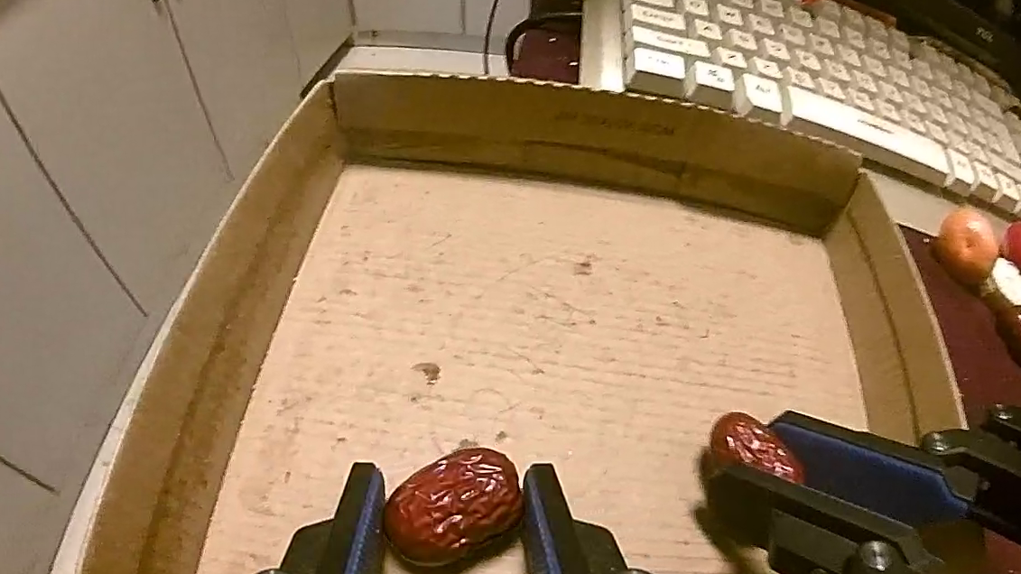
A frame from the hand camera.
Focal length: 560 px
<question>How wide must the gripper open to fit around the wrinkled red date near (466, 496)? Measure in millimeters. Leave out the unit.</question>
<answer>21</answer>
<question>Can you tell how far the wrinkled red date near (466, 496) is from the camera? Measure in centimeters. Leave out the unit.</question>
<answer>11</answer>
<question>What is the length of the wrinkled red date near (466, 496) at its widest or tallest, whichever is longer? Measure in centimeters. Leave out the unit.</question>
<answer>3</answer>
